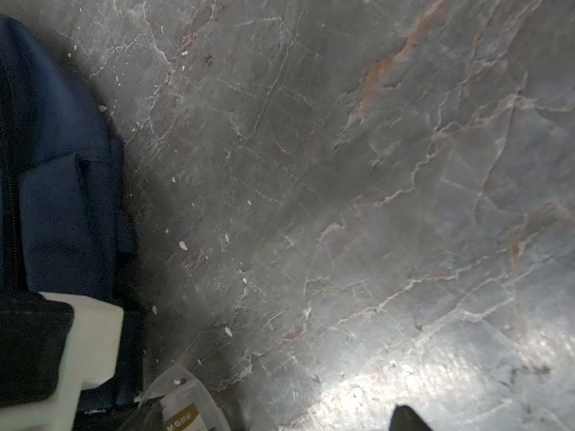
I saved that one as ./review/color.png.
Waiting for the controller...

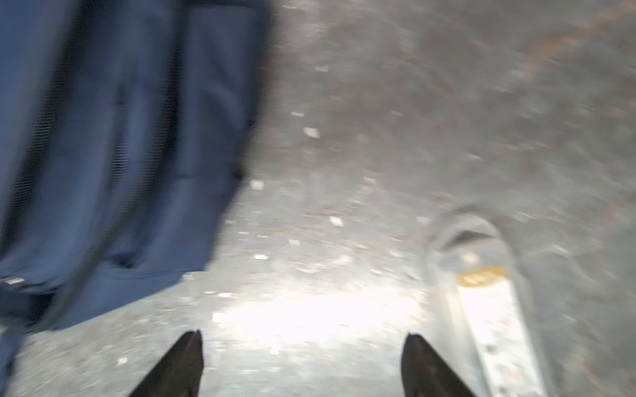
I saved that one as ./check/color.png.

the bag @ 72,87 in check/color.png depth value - 14.6 cm
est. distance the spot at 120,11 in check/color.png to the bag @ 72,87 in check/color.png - 4.3 cm
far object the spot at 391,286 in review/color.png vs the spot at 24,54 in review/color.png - The spot at 24,54 in review/color.png
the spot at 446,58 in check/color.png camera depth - 17.9 cm
